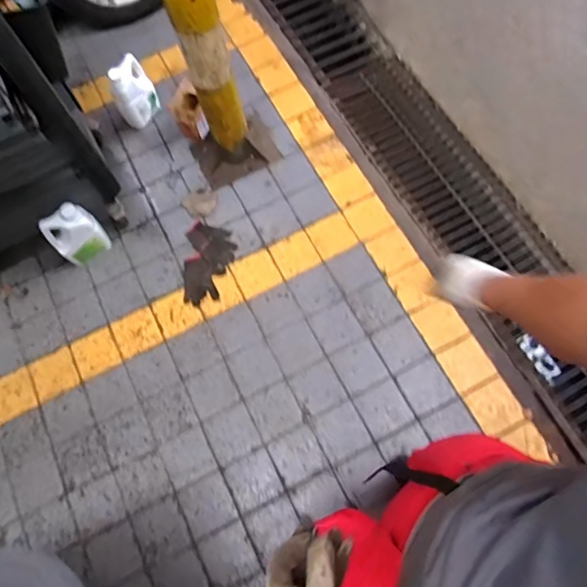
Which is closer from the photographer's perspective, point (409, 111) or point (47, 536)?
point (47, 536)

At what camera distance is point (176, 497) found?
1452 mm

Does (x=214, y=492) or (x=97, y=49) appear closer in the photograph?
(x=214, y=492)

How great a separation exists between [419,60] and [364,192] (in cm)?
67.2

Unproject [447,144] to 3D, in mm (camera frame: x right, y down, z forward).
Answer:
(599, -580, 1869)

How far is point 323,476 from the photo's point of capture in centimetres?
145.1

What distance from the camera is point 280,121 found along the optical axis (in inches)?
74.20

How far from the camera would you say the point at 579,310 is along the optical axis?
0.462m

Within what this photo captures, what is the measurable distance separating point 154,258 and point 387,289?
32.68 inches

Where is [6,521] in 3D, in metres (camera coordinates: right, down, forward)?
(-0.884, 0.701, 1.456)

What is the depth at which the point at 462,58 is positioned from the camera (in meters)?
1.902

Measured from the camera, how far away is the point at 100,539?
139.4 cm

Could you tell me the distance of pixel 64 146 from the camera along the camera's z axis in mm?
1350

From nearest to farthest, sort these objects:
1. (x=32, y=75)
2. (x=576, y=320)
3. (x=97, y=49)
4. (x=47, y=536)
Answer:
(x=576, y=320), (x=32, y=75), (x=47, y=536), (x=97, y=49)

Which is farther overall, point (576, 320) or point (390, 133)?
point (390, 133)

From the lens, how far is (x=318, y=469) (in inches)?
57.26

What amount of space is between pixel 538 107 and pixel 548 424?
1134 millimetres

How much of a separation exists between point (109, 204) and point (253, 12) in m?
1.138

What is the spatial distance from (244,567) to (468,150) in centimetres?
164.6

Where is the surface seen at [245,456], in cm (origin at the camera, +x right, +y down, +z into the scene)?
(-14.8, 50.5, 147.6)

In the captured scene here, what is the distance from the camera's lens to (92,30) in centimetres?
205.9

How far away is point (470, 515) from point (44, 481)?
57.23 inches

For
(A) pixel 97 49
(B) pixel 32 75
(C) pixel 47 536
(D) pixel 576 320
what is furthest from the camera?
(A) pixel 97 49
